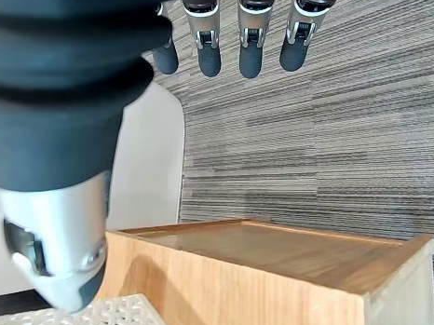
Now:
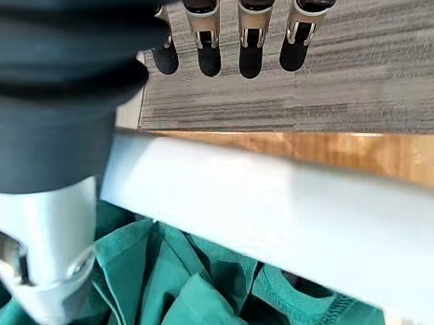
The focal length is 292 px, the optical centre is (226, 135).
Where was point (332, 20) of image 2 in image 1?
[345, 68]
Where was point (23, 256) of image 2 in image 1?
on the gripper
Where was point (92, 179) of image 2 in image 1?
on the gripper
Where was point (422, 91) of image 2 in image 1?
out of view
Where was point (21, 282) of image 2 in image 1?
on the gripper
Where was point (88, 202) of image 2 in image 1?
on the gripper
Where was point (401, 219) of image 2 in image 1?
out of view
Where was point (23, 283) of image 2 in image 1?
on the gripper
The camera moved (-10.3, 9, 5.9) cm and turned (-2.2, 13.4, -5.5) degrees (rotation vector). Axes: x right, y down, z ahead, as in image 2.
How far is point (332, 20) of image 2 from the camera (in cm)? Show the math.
Same point in image 1: (345, 68)
Lens distortion: small
Corrected for the turn = (345, 68) rotated by (2.2, -13.4, 5.5) degrees = (278, 69)
Disparity in x = 278 − 332 = -54 px
Pixels from centre = 278 − 226 = 52 px
Depth = (focal length × move right − pixels from centre × move ahead) ÷ disparity = (292 × (-10.3) − 52 × 5.9) ÷ (-54) = (-3007.6 − 306.8) ÷ (-54) = -3314.4 ÷ (-54) = 61.4 cm
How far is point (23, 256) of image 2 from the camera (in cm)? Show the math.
Same point in image 1: it moves with the camera, so can't triangulate
Depth by eye ≈ 7.0 cm
